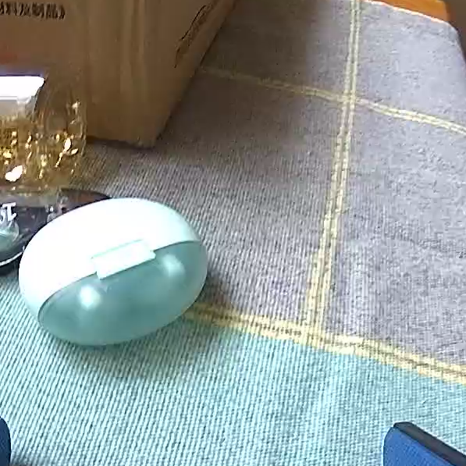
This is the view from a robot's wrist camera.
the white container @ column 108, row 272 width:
2.2 inches
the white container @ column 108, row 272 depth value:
6.6 inches
